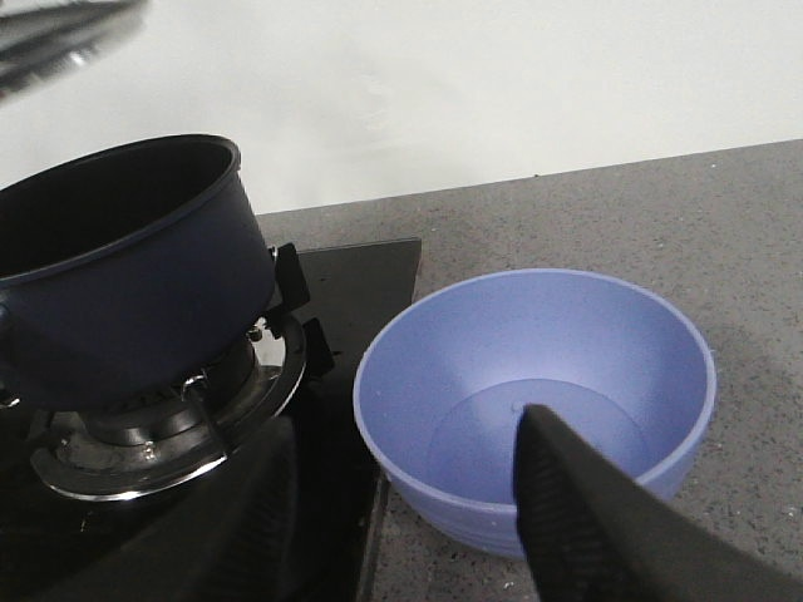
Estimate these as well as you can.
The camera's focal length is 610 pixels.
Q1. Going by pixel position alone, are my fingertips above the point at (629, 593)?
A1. Yes

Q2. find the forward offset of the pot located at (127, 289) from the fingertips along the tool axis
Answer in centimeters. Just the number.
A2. 16.4

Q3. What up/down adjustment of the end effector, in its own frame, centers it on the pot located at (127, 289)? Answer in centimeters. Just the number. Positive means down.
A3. 2.8

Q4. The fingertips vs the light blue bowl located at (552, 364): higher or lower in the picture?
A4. Lower

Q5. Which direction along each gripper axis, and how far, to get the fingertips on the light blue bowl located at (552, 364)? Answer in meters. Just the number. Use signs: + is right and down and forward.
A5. (0.083, 0.087, 0.201)

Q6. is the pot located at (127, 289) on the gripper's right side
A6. No

